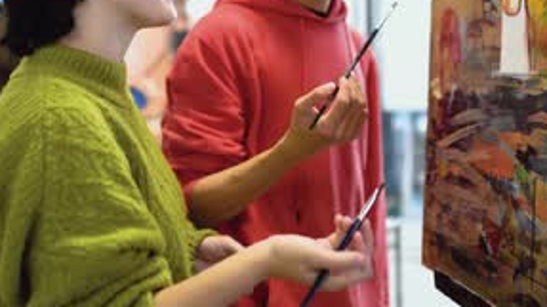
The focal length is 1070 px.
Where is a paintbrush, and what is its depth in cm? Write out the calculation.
Pixel: (351, 67)
Edges: (309, 128), (395, 2)
Size in pixels = √((395 − 309)² + (128 − 2)²) = 153 px
Physical size ≈ 22.2 cm
Distance from the camera = focal length × physical size / size in pixels = 1070 × 22.2 / 153 = 155.3 cm
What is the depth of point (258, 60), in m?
1.737
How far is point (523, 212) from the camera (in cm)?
142.6
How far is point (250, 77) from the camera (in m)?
1.721
